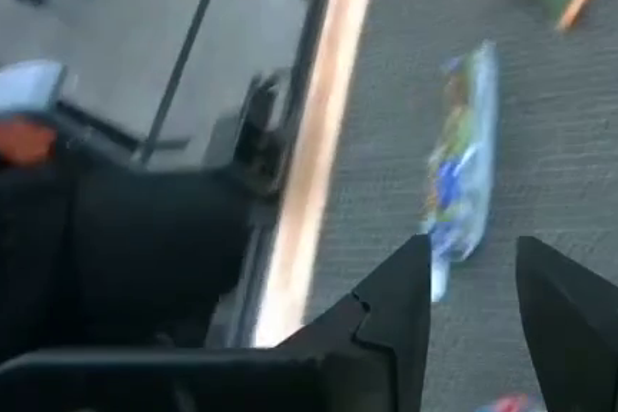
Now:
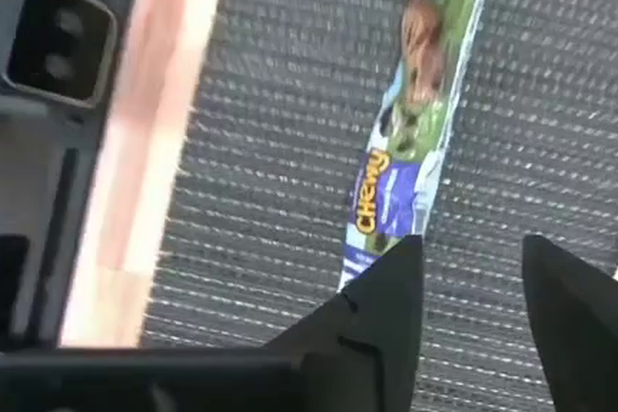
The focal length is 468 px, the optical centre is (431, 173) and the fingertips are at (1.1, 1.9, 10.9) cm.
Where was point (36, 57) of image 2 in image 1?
[248, 158]
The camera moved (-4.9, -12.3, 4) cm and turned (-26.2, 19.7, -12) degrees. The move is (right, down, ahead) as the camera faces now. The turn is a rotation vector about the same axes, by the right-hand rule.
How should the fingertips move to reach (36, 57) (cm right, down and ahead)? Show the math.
Match in image 1: (248, 158)
Lens distortion: small
With the camera's turn undone = (248, 158) rotated by (26.2, -19.7, 12) degrees = (1, -196)
Parallax in y = -196 - 57 = -253 px
Pixels from centre = -196 - 173 = -369 px
Depth = (focal length × move down - pixels from centre × move ahead) / parallax = (468 × (-12.3) - (-369) × 4) / (-253) = (-5756.4 - (-1476)) / (-253) = -4280.4 / (-253) = 16.9 cm
Right of the camera ≈ -14.5 cm
Down from the camera ≈ -4.2 cm
Offset = (right, down, depth) - fingertips = (-14.5, -4.2, 16.9) - (1.1, 1.9, 10.9) = (-15.6, -6.1, 6.0) cm
Between the fingers? no
